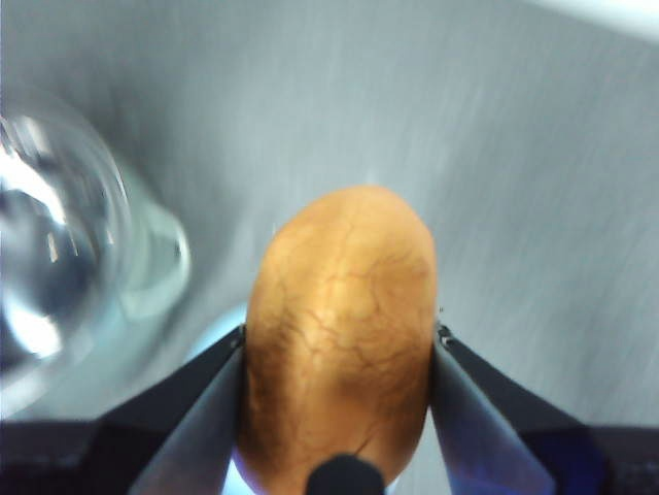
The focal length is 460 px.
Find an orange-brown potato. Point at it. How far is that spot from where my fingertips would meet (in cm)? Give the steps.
Where the fingertips would meet: pixel (337, 335), depth ≈ 13.4 cm
Orange-brown potato: pixel (342, 311), depth ≈ 9.5 cm
Forward = object depth - fingertip depth = 9.5 - 13.4 = -3.9 cm
Right of the fingertips ≈ 0.1 cm
Down from the fingertips ≈ -1.2 cm
Total distance = sqrt(forward^2 + right^2 + down^2) = sqrt((-3.9)^2 + 0.1^2 + (-1.2)^2) = 4.1 cm
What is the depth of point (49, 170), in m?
0.375
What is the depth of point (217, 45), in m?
0.509
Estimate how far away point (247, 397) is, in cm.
11.0
